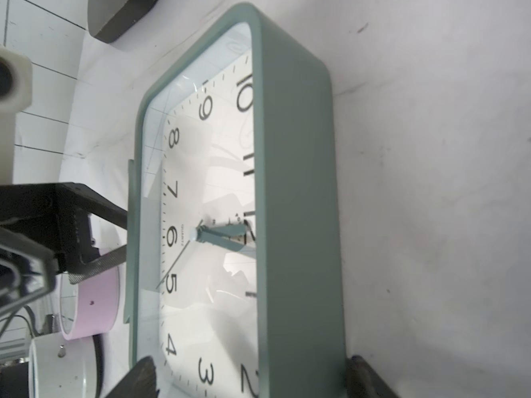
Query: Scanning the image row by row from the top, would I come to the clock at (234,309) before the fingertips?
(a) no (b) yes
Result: (b) yes
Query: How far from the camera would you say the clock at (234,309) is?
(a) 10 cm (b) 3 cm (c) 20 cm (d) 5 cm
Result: (a) 10 cm
